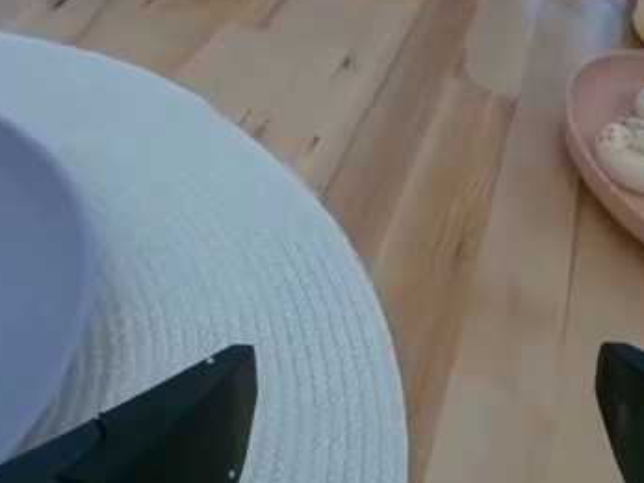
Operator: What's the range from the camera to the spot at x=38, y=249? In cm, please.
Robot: 21.9
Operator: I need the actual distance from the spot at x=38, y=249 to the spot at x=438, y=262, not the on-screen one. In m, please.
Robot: 0.156
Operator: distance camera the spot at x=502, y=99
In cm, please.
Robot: 35.6
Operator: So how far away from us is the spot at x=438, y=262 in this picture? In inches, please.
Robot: 10.3
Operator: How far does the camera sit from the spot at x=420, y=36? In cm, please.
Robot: 38.5
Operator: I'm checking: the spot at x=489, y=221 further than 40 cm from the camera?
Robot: No.
